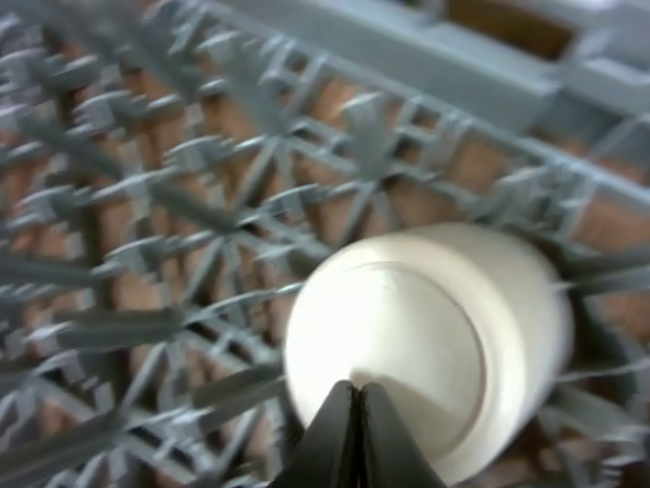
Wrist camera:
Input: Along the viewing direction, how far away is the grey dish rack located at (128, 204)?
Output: Roughly 23.4 centimeters.
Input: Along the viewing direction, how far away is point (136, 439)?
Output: Roughly 21.0 centimeters.
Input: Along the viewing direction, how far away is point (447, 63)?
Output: Roughly 17.8 centimeters.
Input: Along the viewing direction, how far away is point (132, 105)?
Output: Roughly 23.0 centimeters.
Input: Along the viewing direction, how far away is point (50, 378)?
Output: Roughly 21.9 centimeters.
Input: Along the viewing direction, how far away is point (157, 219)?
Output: Roughly 22.9 centimeters.
